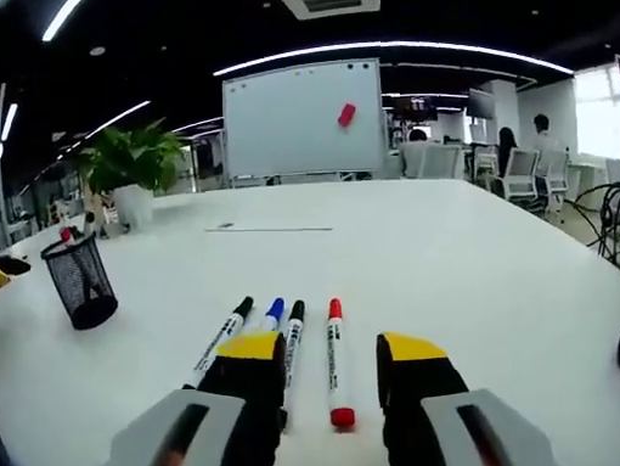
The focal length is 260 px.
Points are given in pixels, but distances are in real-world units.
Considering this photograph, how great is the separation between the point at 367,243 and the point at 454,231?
6.23 inches

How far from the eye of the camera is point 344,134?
128.7 centimetres

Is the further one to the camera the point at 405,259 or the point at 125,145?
the point at 125,145

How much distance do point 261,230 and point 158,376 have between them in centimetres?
38.6

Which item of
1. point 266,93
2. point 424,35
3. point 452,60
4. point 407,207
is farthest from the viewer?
point 452,60

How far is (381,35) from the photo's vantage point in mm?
3066

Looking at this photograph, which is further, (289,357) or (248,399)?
(289,357)

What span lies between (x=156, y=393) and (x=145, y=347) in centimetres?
6.6

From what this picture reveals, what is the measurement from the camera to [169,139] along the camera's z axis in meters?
0.713

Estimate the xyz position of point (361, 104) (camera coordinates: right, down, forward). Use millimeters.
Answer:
(271, -680, 1216)

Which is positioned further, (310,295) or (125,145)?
(125,145)

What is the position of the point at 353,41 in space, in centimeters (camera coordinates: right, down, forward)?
(66.3, -303.2, 321.5)

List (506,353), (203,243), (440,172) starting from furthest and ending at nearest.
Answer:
(440,172)
(203,243)
(506,353)

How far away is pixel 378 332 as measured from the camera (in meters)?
0.202

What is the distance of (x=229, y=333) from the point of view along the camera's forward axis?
204 millimetres

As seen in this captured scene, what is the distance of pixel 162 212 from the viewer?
2.815 ft

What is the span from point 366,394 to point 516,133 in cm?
581.3

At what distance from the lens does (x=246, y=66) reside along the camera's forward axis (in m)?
3.884

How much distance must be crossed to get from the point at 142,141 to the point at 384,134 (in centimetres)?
113.2

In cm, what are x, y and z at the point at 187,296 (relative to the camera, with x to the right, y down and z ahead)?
(-15.4, 8.1, 29.0)

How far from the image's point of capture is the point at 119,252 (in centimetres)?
47.1

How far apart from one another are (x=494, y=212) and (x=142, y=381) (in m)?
0.651

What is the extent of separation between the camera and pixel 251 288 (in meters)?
0.301
